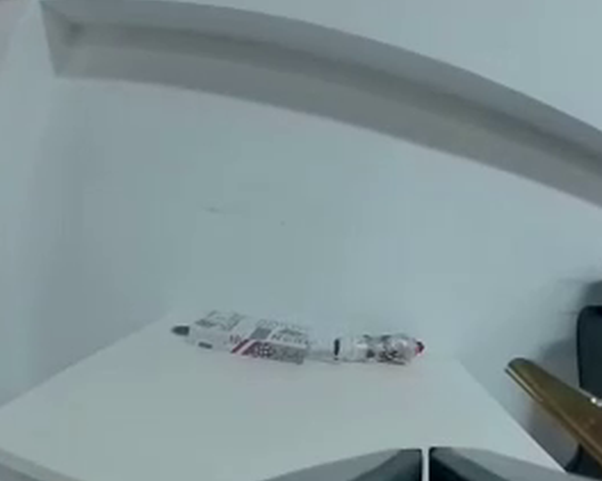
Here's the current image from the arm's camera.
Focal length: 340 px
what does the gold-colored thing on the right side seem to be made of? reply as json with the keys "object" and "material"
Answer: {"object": "gold-colored thing on the right", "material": "metal, or something with a metallic finish"}
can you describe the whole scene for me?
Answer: a plain white surface sits against pale walls, with a long, thin item lying across its far end that looks wrapped in printed paper or plastic. a grey curved band runs along the wall above it. on the right there's a gold-colored object and something black, and dark gripper tips poke in at the bottom.
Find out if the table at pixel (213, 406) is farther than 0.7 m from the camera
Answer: no
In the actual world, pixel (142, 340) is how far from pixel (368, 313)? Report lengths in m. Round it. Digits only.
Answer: 0.54
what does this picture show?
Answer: a wrist camera view of a white surface with a long, printed, wrapped-looking item lying on it near a pale wall.
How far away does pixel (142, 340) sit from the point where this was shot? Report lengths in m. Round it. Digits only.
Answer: 0.72
